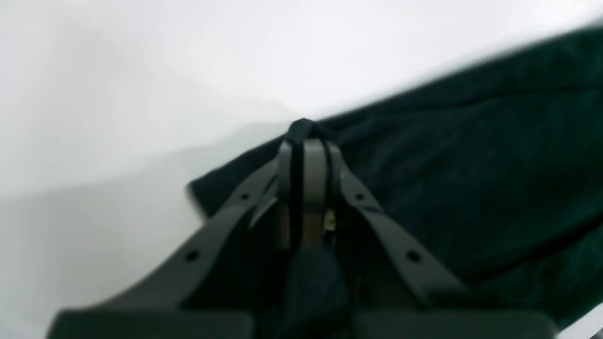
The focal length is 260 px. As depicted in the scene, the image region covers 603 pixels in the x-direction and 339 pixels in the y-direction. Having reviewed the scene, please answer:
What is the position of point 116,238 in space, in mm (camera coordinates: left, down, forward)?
(101, 35, 134)

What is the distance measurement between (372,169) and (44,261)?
0.613 feet

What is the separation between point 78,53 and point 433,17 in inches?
6.08

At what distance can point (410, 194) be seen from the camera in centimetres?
15.4

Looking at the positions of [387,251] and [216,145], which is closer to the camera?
[387,251]

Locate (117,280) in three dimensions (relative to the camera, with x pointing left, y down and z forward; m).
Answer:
(0.107, 0.061, 0.143)

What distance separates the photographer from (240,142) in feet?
0.405

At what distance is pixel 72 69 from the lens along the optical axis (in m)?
0.108

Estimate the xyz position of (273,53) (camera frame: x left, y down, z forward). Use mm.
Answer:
(14, -52, 112)

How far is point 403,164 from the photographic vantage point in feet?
0.481

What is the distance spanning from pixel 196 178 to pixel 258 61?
63mm

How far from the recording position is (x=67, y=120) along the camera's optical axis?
0.375 ft

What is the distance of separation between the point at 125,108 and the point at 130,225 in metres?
0.060

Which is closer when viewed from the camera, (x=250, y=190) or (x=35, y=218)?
(x=250, y=190)

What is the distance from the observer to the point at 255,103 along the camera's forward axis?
11.8 centimetres

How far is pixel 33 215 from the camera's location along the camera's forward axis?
12.8 centimetres

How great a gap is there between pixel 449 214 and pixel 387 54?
0.350 feet

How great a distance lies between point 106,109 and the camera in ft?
0.374

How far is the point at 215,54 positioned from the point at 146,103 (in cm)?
3.8

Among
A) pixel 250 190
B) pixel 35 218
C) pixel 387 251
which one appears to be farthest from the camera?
pixel 35 218

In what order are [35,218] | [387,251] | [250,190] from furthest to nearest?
[35,218] → [250,190] → [387,251]

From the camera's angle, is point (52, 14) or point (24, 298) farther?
point (24, 298)

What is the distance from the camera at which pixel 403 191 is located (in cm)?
15.2
